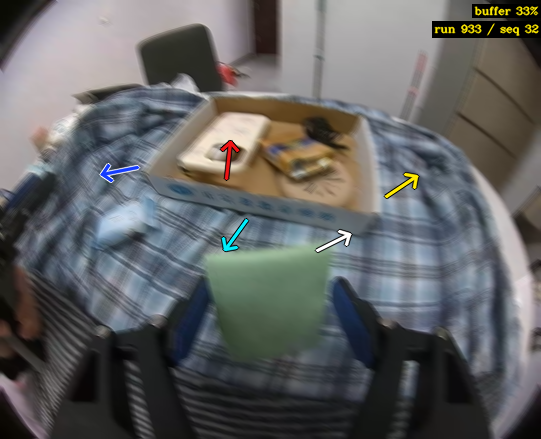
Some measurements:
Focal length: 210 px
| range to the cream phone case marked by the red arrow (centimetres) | 22.7 |
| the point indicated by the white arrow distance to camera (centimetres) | 19.8 |
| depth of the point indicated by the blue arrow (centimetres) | 23.2 |
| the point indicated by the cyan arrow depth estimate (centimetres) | 18.9 |
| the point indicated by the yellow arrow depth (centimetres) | 23.7 |
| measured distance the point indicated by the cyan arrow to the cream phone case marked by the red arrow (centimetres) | 12.6 |
